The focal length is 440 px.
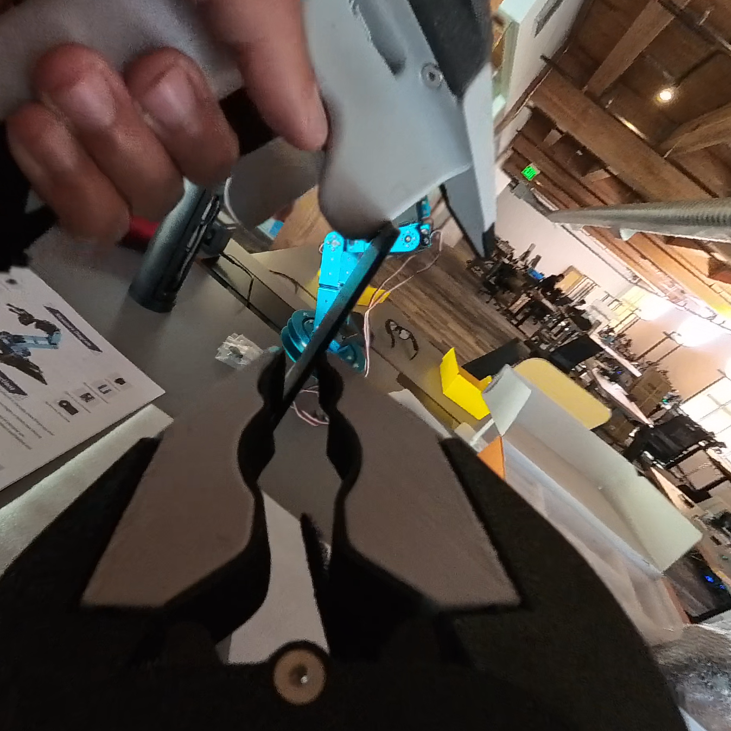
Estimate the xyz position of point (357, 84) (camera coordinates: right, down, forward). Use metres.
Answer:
(-0.004, -0.073, 0.121)

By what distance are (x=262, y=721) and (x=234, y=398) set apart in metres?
0.07

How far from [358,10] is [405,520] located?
0.411 feet

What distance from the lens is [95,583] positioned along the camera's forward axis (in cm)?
5.8

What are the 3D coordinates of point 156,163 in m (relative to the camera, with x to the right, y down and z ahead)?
(-0.059, -0.056, 0.119)

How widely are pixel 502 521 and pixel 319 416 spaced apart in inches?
20.07

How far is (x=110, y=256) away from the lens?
1.747 ft

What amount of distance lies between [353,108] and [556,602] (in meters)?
0.12

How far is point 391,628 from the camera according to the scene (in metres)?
0.07

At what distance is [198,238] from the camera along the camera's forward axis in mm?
480

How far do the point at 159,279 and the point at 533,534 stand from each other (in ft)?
1.68

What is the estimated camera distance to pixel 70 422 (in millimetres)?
326

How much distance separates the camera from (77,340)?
1.292 feet

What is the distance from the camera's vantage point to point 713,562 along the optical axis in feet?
9.37

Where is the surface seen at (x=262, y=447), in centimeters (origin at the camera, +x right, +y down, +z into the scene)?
(-2.5, 2.0, 10.0)

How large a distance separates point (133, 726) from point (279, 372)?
3.44 inches

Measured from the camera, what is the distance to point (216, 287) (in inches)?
25.82

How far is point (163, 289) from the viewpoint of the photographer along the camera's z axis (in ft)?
1.65
